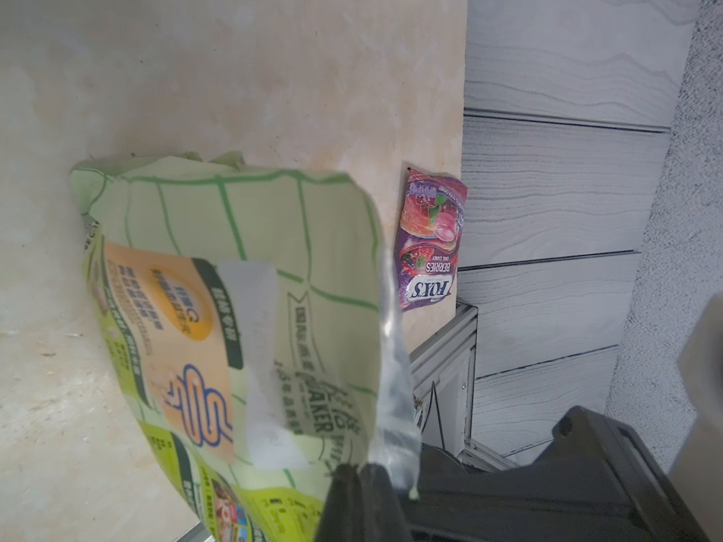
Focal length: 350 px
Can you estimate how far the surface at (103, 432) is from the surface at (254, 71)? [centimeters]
24.5 cm.
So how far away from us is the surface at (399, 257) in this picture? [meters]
0.386 m.
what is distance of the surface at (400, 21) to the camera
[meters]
0.328 m.
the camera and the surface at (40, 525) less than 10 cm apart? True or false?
False.
